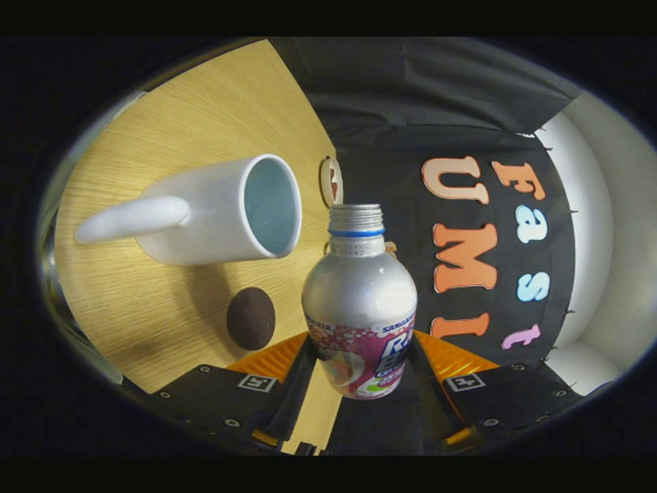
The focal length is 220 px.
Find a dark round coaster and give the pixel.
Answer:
(250, 318)

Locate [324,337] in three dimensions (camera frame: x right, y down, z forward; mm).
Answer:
(-4, 57, 112)

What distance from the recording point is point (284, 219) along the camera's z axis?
0.545ft

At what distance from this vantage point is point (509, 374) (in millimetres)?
53

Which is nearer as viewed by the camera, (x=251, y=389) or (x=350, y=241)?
(x=251, y=389)

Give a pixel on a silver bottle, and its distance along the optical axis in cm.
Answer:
[358,301], 9.9 cm

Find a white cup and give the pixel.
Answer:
[224, 211]

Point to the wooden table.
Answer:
[138, 308]

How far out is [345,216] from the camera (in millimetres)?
106

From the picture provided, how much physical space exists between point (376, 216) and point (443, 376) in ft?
0.316

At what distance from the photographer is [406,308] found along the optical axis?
10.4 cm

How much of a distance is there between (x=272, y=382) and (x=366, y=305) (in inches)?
2.37

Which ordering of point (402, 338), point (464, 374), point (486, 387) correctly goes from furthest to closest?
1. point (402, 338)
2. point (464, 374)
3. point (486, 387)

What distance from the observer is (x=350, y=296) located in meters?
0.100

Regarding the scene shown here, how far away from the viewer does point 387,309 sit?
0.099 m

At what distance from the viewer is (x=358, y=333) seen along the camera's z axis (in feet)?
0.330

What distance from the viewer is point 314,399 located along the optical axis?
15.73 inches

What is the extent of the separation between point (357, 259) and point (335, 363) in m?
0.077

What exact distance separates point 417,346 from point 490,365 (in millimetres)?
50

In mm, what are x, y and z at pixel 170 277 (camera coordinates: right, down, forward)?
(-134, 28, 146)
